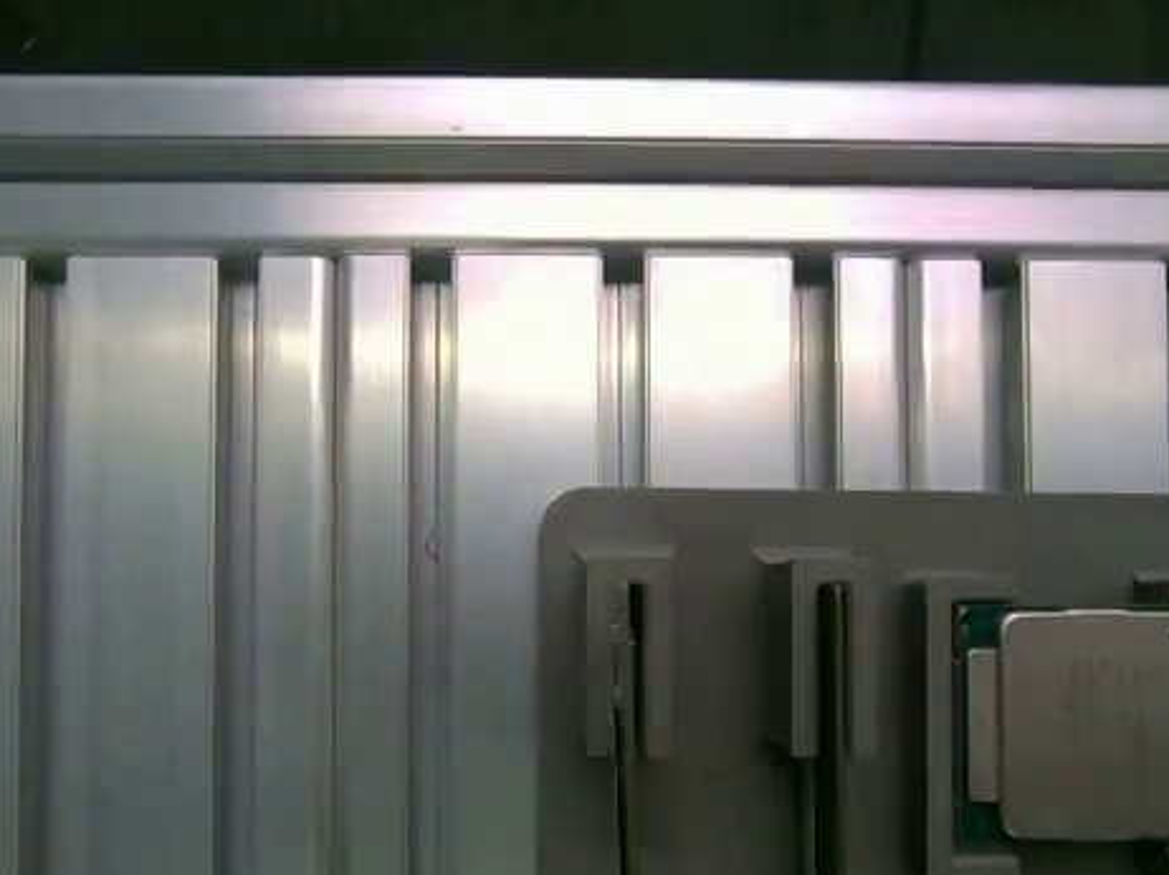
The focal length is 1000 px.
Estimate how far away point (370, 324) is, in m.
0.21
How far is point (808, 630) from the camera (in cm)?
17.9
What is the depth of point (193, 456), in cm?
20.4
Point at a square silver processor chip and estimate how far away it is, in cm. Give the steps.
Pixel: (1096, 684)
Edge pixels: (1098, 610), (1101, 840)
Span in the image = √((1101 - 1098)² + (840 - 610)²) = 230 px
Real span ≈ 4.3 cm
Distance from the camera = focal length · real span / span in the image = 1000 · 4.3 / 230 = 18.7 cm
